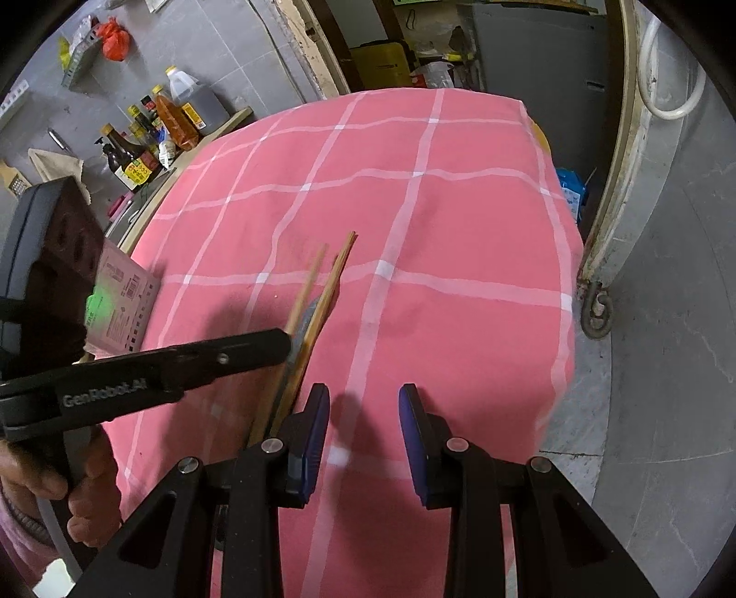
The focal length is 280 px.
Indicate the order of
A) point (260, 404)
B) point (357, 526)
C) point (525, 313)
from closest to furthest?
point (357, 526) → point (525, 313) → point (260, 404)

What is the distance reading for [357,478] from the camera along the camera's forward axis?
0.394ft

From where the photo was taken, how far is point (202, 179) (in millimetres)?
319

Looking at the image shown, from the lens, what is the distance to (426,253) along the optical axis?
0.528ft

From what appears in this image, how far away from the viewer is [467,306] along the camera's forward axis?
14.1cm

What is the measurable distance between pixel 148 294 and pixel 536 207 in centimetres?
37.9

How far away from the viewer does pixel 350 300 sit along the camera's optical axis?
162 millimetres

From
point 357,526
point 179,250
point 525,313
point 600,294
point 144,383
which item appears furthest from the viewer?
point 600,294

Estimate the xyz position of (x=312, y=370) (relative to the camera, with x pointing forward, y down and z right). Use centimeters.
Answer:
(15.3, 2.7, -2.8)

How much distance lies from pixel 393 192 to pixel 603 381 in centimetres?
88.9

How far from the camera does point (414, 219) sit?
0.175m

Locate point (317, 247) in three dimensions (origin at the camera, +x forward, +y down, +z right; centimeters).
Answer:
(19.5, -5.2, -3.3)

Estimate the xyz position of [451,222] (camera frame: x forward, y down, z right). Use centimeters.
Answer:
(16.7, -6.3, 5.6)

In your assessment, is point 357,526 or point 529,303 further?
point 529,303

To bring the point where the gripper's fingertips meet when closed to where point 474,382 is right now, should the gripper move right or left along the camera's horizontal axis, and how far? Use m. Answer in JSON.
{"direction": "right", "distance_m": 0.052}

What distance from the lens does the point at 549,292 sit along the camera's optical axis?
0.130 metres

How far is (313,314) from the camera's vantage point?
0.168 meters

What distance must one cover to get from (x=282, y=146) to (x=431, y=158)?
18.2 cm

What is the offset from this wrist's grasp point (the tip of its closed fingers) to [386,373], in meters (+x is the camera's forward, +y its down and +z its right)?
(0.008, -0.010, 0.010)

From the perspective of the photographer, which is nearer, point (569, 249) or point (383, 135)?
point (569, 249)

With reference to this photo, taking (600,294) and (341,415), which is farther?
(600,294)

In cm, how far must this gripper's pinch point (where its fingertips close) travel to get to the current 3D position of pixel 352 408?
1.1

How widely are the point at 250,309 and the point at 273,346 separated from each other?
0.067 meters

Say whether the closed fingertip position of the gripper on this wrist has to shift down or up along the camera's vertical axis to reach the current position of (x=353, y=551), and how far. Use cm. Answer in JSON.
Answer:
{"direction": "down", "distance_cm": 7.6}

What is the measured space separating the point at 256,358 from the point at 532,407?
5.41 inches

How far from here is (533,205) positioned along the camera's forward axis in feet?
0.509

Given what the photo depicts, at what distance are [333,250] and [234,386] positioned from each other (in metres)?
0.113
